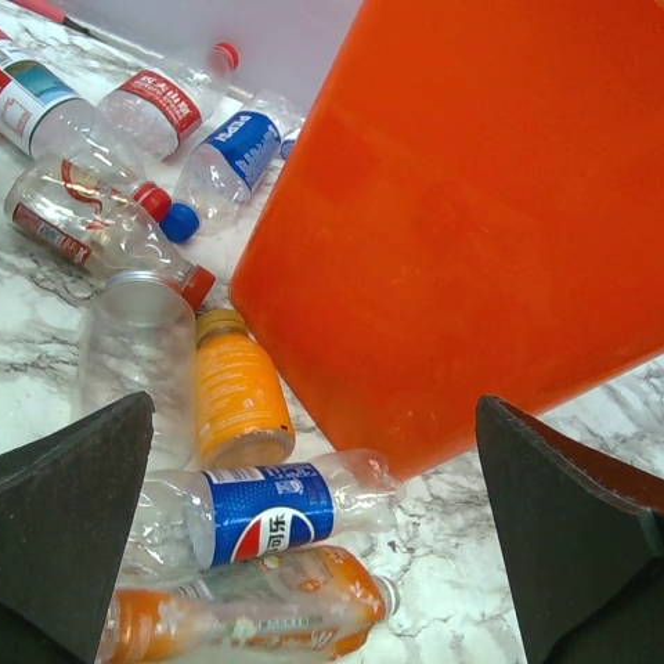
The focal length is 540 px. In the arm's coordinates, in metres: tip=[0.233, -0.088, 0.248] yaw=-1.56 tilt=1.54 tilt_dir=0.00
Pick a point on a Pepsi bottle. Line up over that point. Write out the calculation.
Pepsi bottle: at (205, 519)
Where the gripper would land: (135, 582)
Offset right in the picture ≈ 0.024 m
Offset up in the picture ≈ 0.030 m
Picture right, in the arm's axes = (cos(yaw), sin(yaw)) = (cos(-1.56), sin(-1.56)) = (0.011, -1.000)
Picture up, in the arm's axes = (-sin(yaw), cos(yaw)) = (1.000, 0.011)
Move = offset right × picture right + offset up × picture up = 0.024 × (0.011, -1.000) + 0.030 × (1.000, 0.011) = (0.030, -0.024) m
Target = tip + move = (0.233, -0.088) + (0.030, -0.024) = (0.263, -0.112) m
Length of the move = √(0.030² + (-0.024)²) = 0.038 m
Lined up to begin with (within 0.02 m)? 0.038 ≥ 0.02, so no
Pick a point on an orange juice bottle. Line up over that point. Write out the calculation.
Orange juice bottle: at (245, 429)
Where the gripper would land: (135, 582)
Offset right in the picture ≈ 0.039 m
Offset up in the picture ≈ 0.087 m
Picture right, in the arm's axes = (cos(yaw), sin(yaw)) = (cos(-1.56), sin(-1.56)) = (0.011, -1.000)
Picture up, in the arm's axes = (-sin(yaw), cos(yaw)) = (1.000, 0.011)
Move = offset right × picture right + offset up × picture up = 0.039 × (0.011, -1.000) + 0.087 × (1.000, 0.011) = (0.087, -0.038) m
Target = tip + move = (0.233, -0.088) + (0.087, -0.038) = (0.320, -0.126) m
Length of the move = √(0.087² + (-0.038)²) = 0.095 m
Lined up to begin with (within 0.02 m)? 0.095 ≥ 0.02, so no
